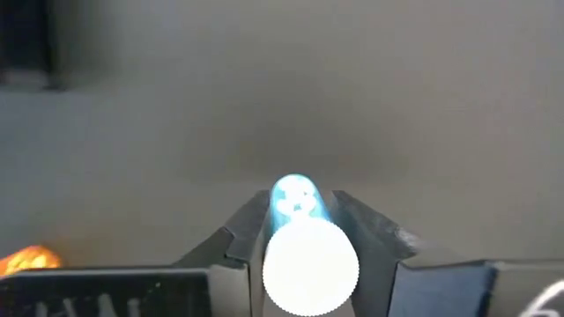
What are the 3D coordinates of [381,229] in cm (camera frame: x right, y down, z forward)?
(2.5, 1.8, 7.3)

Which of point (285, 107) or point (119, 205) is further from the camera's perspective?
point (119, 205)

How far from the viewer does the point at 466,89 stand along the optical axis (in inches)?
6.27

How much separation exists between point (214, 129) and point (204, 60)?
41mm

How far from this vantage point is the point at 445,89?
16.0 centimetres

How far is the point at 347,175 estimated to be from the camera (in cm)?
17.5

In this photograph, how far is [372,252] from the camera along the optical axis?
0.071 m

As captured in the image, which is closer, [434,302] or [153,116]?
[434,302]

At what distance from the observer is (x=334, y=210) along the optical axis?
0.325 feet

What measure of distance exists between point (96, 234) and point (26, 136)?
0.258 feet

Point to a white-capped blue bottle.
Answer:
(298, 202)

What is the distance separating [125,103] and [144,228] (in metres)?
0.083

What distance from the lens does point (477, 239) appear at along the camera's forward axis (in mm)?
176

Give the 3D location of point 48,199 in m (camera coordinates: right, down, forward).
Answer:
(-0.161, 0.028, 0.195)

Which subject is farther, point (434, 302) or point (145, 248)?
point (145, 248)

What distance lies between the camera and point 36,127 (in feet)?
0.609

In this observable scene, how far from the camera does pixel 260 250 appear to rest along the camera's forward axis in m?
0.071

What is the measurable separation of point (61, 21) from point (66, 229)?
0.446 ft
